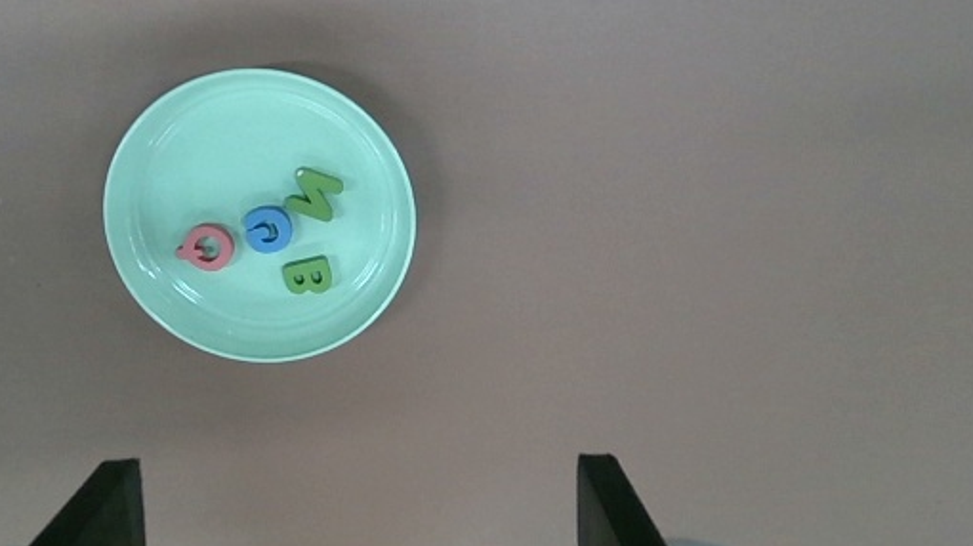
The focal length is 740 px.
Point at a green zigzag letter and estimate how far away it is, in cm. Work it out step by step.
Position in the image: (315, 195)
Opposite edges: (306, 215), (322, 172)
Size in the image = √((322 − 306)² + (215 − 172)²) = 46 px
True size ≈ 3.1 cm
Depth = focal length × true size ÷ size in the image = 740 × 3.1 ÷ 46 = 49.9 cm
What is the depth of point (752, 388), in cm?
54.0
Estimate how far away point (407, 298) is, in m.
0.52
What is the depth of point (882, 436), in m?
0.55
